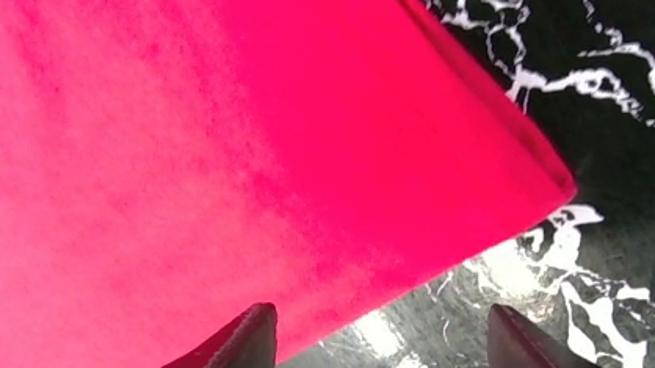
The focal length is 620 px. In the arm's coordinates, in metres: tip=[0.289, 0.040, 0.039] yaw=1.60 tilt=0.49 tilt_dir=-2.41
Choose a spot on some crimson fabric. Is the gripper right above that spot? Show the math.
Crimson fabric: pixel (173, 107)
Where the gripper would land: (414, 262)
Gap right in the picture ≈ -0.070 m
Gap up in the picture ≈ 0.040 m
Picture right, in the arm's axes = (cos(yaw), sin(yaw)) = (cos(1.60), sin(1.60)) = (-0.029, 1.000)
Picture up, in the arm's axes = (-sin(yaw), cos(yaw)) = (-1.000, -0.029)
Move = gap right · picture right + gap up · picture up = -0.070 · (-0.029, 1.000) + 0.040 · (-1.000, -0.029) = (-0.038, -0.071) m
New position = tip + move = (0.289, 0.040) + (-0.038, -0.071) = (0.251, -0.031) m
Distance to move = √((-0.038)² + (-0.071)²) = 0.081 m
Lined up (within 0.02 m)? 0.081 ≥ 0.02, so no
